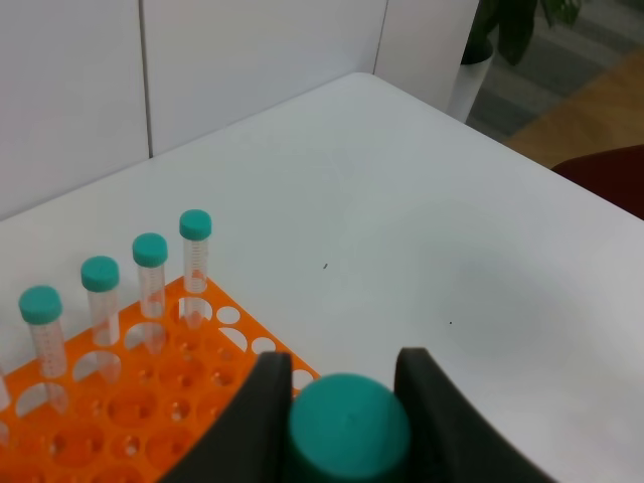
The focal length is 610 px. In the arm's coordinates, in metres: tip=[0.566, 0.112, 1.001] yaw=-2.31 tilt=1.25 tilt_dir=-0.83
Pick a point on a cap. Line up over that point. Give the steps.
Cap: at (349, 424)
Going straight down, the gripper lands: below the image
Offset right in the image: about -0.004 m
Offset up in the image: about -0.015 m, after correcting for the viewing angle (in raw pixels, the point is above the landing spot)
Image right, in the arm's axes = (cos(yaw), sin(yaw)) = (cos(-2.31), sin(-2.31)) = (-0.674, -0.739)
Image up, in the arm's axes = (-sin(yaw), cos(yaw)) = (0.739, -0.674)
Move = offset right * image right + offset up * image up = -0.004 * (-0.674, -0.739) + (-0.015) * (0.739, -0.674) = (-0.008, 0.013) m
Goal = tip + move = (0.566, 0.112) + (-0.008, 0.013) = (0.558, 0.125) m
Distance to move = sqrt((-0.008)^2 + 0.013^2) = 0.015 m
Lined up before the move (within 0.02 m)? 0.015 < 0.02, so yes
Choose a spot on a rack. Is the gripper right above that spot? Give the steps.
Rack: at (132, 404)
Going straight down, the gripper lands: below the image
Offset right in the image: about -0.061 m
Offset up in the image: about 0.134 m
Image right, in the arm's axes = (cos(yaw), sin(yaw)) = (cos(-2.31), sin(-2.31)) = (-0.674, -0.739)
Image up, in the arm's axes = (-sin(yaw), cos(yaw)) = (0.739, -0.674)
Move = offset right * image right + offset up * image up = -0.061 * (-0.674, -0.739) + 0.134 * (0.739, -0.674) = (0.140, -0.045) m
Goal = tip + move = (0.566, 0.112) + (0.140, -0.045) = (0.706, 0.067) m
Distance to move = sqrt(0.140^2 + (-0.045)^2) = 0.147 m
Lined up (within 0.02 m)? 0.147 >= 0.02, so no
